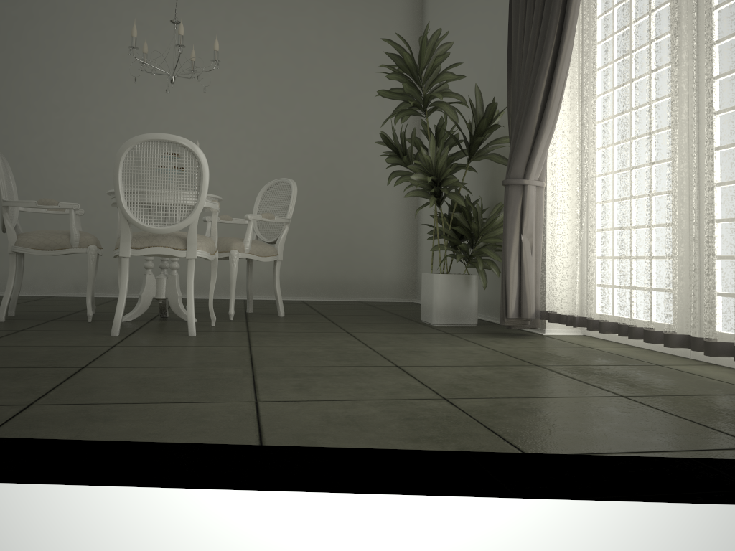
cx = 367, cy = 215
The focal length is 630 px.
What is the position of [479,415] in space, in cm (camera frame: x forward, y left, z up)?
(179, -32, -56)

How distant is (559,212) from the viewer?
3.74 meters

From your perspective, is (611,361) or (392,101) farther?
(392,101)

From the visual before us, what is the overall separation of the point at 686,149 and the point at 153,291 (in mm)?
3206

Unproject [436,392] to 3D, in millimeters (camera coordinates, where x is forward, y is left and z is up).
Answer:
(2077, -225, -581)

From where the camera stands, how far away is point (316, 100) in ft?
22.4

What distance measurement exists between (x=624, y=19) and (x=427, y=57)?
5.02 feet

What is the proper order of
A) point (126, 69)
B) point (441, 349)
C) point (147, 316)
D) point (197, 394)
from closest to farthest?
point (197, 394) < point (441, 349) < point (147, 316) < point (126, 69)

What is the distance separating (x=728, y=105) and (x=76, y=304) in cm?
487

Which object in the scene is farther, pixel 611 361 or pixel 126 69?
pixel 126 69

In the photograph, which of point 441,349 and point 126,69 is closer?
point 441,349

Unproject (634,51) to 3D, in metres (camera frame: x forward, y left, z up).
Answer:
(3.03, -1.28, 0.79)

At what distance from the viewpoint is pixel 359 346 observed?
3.14m

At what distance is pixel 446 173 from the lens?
419 centimetres

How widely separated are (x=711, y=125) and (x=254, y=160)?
16.1 feet

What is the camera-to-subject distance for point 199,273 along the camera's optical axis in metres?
6.48

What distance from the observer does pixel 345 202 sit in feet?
22.4

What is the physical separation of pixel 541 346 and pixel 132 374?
6.82 feet

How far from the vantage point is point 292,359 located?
8.85 ft

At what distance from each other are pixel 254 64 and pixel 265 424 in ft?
18.4

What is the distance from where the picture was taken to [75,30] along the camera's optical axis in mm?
6397

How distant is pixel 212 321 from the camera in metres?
3.89

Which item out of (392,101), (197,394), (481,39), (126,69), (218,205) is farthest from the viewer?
(392,101)
